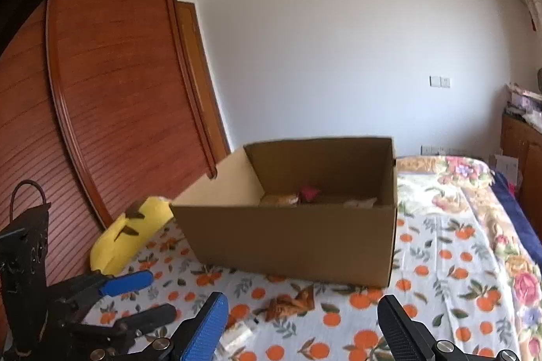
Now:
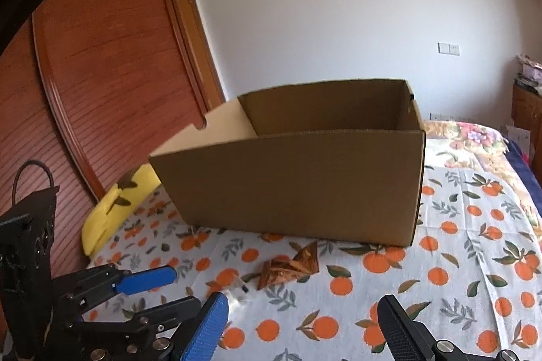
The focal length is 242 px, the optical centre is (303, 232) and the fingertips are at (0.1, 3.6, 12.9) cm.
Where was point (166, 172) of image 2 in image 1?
[185, 220]
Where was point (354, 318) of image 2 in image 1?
[341, 343]
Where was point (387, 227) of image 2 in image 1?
[368, 274]
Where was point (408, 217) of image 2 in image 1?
[384, 267]
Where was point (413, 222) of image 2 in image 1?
[388, 271]
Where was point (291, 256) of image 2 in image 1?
[292, 296]
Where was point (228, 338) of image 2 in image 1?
[242, 358]
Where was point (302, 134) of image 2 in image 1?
[302, 207]
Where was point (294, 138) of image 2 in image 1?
[296, 209]
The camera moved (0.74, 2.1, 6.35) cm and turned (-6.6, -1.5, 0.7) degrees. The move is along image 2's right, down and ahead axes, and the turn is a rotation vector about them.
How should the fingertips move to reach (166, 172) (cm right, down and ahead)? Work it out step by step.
Same point in image 1: (185, 220)
Lens distortion: too large to triangulate
Depth by eye: about 25.2 cm
Right of the camera: about -16.5 cm
Down from the camera: about -7.1 cm
Offset = (right, down, depth) - fingertips = (-16.5, -7.1, 25.2) - (0.1, 3.6, 12.9) = (-16.6, -10.7, 12.3) cm
Is that point where the fingertips would close? no
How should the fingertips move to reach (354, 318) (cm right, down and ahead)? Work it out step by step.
Same point in image 1: (341, 343)
Lens distortion: small
Corrected for the turn = (341, 343) rotated by (6.6, 1.5, -0.7) degrees = (347, 311)
Parallax in x = 347 - 354 = -7 px, too small to triangulate
Depth by eye: about 18.7 cm
Right of the camera: about 4.2 cm
Down from the camera: about 7.1 cm
Offset = (right, down, depth) - fingertips = (4.2, 7.1, 18.7) - (0.1, 3.6, 12.9) = (4.1, 3.5, 5.8) cm
Is that point where the fingertips would close? no
